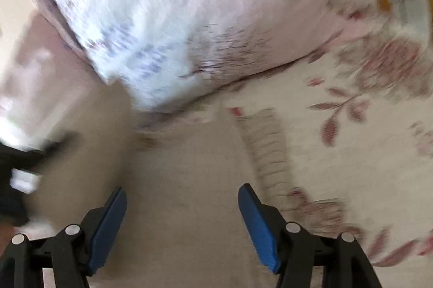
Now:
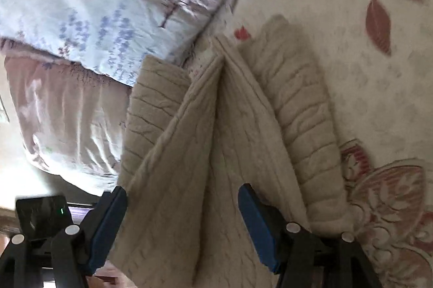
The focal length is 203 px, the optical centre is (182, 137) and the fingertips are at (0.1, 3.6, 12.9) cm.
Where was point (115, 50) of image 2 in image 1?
[135, 73]
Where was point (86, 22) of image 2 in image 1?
[134, 38]
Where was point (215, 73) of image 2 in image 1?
[210, 128]
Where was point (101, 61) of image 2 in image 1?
[117, 74]
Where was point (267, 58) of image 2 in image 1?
[255, 129]
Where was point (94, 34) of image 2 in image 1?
[132, 51]
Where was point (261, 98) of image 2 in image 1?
[245, 150]
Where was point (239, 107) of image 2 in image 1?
[226, 152]
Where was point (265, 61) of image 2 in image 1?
[253, 131]
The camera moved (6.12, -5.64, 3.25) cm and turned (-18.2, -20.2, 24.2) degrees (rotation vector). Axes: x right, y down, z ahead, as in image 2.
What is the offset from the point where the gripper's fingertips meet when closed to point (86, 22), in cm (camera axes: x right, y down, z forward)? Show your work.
In image 1: (134, 38)
Lens distortion: too large to triangulate
Depth by eye ≈ 19.3 cm
Right of the camera ≈ -11.4 cm
Down from the camera ≈ -13.7 cm
From the fingertips = (right, down, depth) - fingertips = (-11.4, -13.7, 19.3) - (0.1, 3.6, 12.9) = (-11.5, -17.3, 6.4) cm
Between the fingers? no
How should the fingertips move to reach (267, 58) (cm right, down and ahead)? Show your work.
In image 1: (255, 129)
Lens distortion: significant, but it mostly cancels in the depth
With the camera's turn undone = (255, 129) rotated by (18.2, 20.2, -24.2) degrees = (334, -7)
Shift in x = 334 - 267 = 67 px
Pixels from centre = 334 - 182 = 152 px
Depth = (focal length * move right - pixels from centre * move ahead) / shift = (203 * 6.12 - 152 * 3.25) / 67 = (1242.36 - 494) / 67 = 748.36 / 67 = 11.2 cm
Right of the camera ≈ 5.3 cm
Down from the camera ≈ -4.9 cm
From the fingertips = (right, down, depth) - fingertips = (5.3, -4.9, 11.2) - (0.1, 3.6, 12.9) = (5.2, -8.5, -1.7) cm
Between the fingers? no
